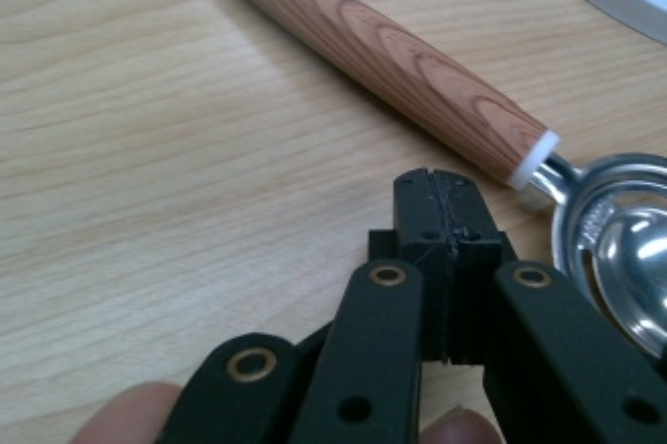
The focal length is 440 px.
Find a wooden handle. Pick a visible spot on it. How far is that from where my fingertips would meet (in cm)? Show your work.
Where the fingertips would meet: pixel (426, 208), depth ≈ 11.2 cm
Wooden handle: pixel (418, 80), depth ≈ 12.1 cm
Ahead = object depth - fingertip depth = 12.1 - 11.2 = 0.9 cm
Right of the fingertips ≈ -0.1 cm
Down from the fingertips ≈ -3.5 cm
Total distance = √(ahead² + right² + down²) = √(0.9² + (-0.1)² + (-3.5)²) = 3.6 cm
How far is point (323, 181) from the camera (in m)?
0.119
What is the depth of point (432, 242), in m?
0.077
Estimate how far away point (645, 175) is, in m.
0.129
